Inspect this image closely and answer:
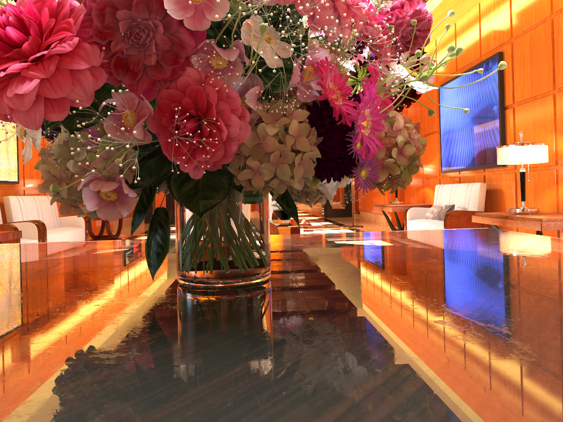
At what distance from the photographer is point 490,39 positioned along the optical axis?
6466mm

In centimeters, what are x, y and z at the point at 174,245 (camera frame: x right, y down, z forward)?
(-28, 14, 128)

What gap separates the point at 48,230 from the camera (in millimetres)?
7407

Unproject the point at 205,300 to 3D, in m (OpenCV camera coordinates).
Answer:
(-0.09, 0.13, 0.60)

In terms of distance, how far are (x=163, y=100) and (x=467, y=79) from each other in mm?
7290

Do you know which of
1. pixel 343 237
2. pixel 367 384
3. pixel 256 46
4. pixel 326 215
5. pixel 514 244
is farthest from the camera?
pixel 326 215

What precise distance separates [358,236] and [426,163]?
7962 millimetres

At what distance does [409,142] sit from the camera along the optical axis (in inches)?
27.4

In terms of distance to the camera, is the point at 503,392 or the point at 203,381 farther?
the point at 203,381

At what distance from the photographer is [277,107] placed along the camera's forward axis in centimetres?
54

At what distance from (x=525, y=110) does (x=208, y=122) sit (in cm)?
602

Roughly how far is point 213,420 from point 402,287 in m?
0.42

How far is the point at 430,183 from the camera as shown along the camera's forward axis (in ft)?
28.8

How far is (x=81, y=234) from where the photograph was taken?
822cm

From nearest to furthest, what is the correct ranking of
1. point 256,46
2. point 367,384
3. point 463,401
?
point 463,401, point 367,384, point 256,46

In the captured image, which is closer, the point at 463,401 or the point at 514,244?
the point at 463,401

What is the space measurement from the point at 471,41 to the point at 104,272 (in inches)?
286

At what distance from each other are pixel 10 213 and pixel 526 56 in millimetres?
7019

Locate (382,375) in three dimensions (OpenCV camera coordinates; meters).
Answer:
(0.07, 0.13, 0.34)

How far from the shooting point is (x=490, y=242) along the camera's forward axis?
1.14 metres

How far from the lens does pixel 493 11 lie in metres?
6.38

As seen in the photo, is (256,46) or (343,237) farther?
(343,237)

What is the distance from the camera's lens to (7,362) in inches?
15.4
